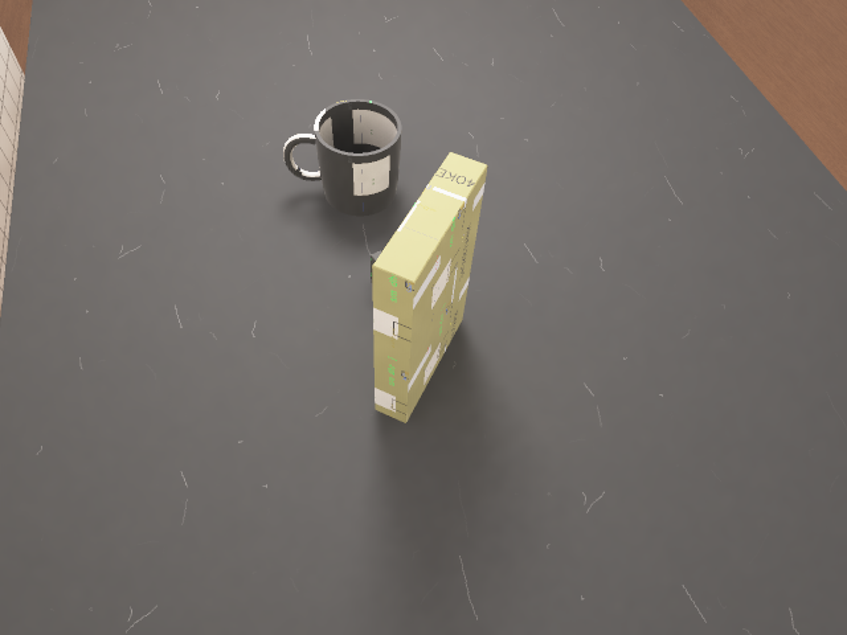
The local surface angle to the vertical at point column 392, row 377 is 0°.
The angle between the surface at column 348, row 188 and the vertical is 3°.
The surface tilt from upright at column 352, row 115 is 1°.
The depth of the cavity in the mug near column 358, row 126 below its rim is 9 centimeters.
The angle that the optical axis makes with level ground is 55°.
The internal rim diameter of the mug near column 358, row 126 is 8 centimeters.
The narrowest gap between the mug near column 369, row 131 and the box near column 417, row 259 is 14 centimeters.
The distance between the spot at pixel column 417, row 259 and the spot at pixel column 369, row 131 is 36 centimeters.
